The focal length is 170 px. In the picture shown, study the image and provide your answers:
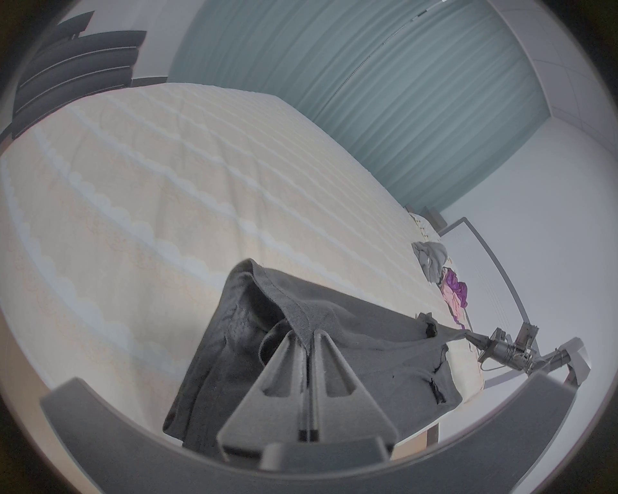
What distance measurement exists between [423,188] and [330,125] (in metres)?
1.163

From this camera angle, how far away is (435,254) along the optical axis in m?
0.619

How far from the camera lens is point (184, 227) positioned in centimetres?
13.6

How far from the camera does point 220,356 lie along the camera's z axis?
0.098 metres

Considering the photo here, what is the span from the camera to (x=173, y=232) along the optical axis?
126mm

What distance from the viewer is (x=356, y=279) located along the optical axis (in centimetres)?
26.9

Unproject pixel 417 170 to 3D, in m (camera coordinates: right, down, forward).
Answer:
(1.097, -0.768, 1.397)

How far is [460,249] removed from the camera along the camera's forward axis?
3.957 ft

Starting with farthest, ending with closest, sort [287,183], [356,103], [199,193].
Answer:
[356,103]
[287,183]
[199,193]

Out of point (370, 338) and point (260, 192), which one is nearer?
point (370, 338)

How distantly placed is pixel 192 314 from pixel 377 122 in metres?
1.703

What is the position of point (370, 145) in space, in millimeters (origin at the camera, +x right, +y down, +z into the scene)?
(566, -932, 1330)

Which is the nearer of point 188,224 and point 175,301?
point 175,301

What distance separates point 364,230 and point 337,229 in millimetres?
122

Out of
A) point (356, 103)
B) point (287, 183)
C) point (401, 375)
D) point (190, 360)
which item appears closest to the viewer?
point (190, 360)

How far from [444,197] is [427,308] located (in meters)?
1.795

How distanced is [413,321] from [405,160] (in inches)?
63.84

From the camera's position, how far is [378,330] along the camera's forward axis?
21.8cm

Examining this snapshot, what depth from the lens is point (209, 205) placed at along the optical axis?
0.166 m

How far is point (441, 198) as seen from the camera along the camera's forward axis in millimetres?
1557

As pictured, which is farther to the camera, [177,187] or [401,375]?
[401,375]

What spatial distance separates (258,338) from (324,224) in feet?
0.730

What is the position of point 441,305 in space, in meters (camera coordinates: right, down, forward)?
(0.578, 0.253, 0.582)
